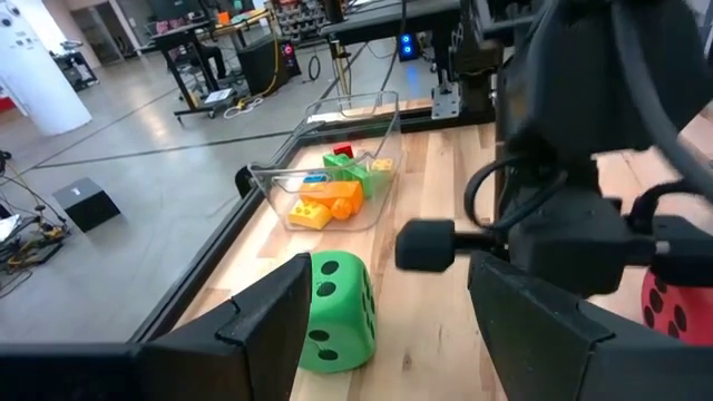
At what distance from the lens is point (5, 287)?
232.4 cm

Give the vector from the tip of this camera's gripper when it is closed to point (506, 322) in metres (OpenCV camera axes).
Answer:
(0.024, 0.009, -0.026)

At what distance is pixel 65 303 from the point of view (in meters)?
2.05

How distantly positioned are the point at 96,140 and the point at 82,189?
7.349 ft

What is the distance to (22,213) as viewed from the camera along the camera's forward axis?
309.6 cm

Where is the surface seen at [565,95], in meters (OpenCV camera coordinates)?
(0.080, -0.042, 0.140)

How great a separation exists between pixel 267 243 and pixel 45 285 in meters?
2.58

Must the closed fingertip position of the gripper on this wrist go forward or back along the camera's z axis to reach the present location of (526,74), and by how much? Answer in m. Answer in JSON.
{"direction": "forward", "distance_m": 0.040}

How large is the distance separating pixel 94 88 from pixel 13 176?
2.65 m

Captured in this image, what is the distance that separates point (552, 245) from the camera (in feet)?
0.54

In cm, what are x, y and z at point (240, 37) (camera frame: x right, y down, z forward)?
(-148.4, -206.5, 444.4)

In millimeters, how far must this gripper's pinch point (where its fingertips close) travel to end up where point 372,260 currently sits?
327

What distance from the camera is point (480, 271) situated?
9.7 cm

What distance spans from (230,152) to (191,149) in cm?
55.5

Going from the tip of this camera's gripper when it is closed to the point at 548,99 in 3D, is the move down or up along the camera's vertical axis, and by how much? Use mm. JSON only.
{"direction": "up", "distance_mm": 60}

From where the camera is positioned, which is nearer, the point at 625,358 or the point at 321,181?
the point at 625,358

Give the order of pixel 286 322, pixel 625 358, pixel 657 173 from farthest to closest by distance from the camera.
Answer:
pixel 657 173 > pixel 286 322 > pixel 625 358

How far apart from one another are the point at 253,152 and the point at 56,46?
14.835ft

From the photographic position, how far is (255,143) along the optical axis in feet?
10.82

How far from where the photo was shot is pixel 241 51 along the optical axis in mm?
4068

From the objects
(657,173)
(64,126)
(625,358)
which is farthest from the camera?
(64,126)

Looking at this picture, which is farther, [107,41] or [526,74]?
[107,41]

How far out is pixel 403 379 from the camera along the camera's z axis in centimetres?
30.2

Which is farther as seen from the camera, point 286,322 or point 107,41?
point 107,41

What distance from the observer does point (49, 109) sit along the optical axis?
15.401 feet

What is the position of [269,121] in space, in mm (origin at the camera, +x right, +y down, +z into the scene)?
(-928, -838, 3690)

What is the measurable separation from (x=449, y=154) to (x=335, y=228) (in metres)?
0.24
